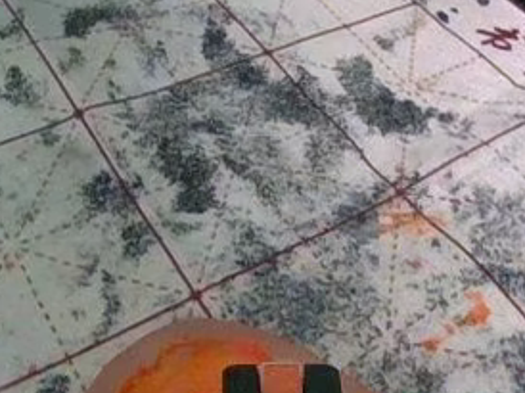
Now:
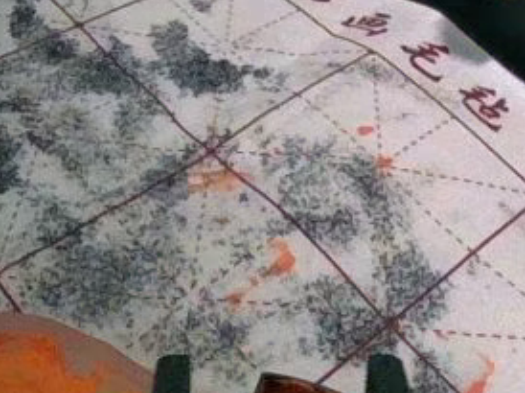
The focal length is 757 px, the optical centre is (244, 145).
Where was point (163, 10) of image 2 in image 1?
[348, 45]
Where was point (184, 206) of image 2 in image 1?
[376, 244]
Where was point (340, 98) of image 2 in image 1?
out of view
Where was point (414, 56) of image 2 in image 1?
out of view
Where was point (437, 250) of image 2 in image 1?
out of view
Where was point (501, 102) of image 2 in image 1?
out of view
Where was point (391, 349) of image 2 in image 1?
out of view
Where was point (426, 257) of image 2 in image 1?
out of view
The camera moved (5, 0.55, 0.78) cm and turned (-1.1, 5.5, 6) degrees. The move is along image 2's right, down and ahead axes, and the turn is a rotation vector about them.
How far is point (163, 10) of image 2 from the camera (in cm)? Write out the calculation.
In image 1: (348, 45)
Lens distortion: small
With the camera's turn undone = (348, 45) rotated by (1.1, -5.5, -6) degrees = (263, 25)
Shift in x = 263 - 163 = 100 px
Pixels from centre = 263 - 244 = 19 px
Depth = (focal length * move right - pixels from centre * move ahead) / shift = (757 * 5 - 19 * 0.78) / 100 = (3785 - 14.82) / 100 = 3770.18 / 100 = 37.7 cm
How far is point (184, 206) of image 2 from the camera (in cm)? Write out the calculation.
In image 1: (376, 244)
Lens distortion: small
With the camera's turn undone = (376, 244) rotated by (1.1, -5.5, -6) degrees = (311, 218)
Shift in x = 311 - 184 = 127 px
Pixels from centre = 311 - 244 = 67 px
Depth = (focal length * move right - pixels from centre * move ahead) / shift = (757 * 5 - 67 * 0.78) / 127 = (3785 - 52.26) / 127 = 3732.74 / 127 = 29.4 cm
